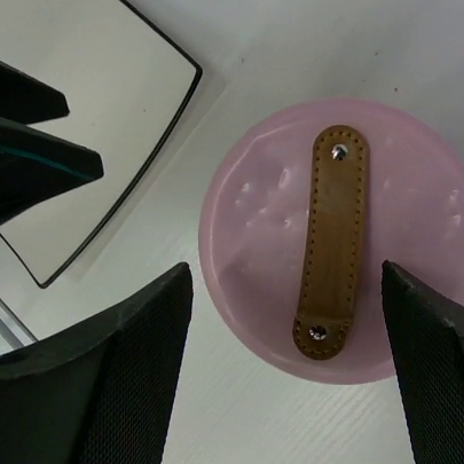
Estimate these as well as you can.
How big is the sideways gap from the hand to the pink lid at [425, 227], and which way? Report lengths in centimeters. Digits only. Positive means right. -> 4.8
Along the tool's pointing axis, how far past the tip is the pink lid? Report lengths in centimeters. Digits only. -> 1.3
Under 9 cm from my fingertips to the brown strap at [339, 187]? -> yes
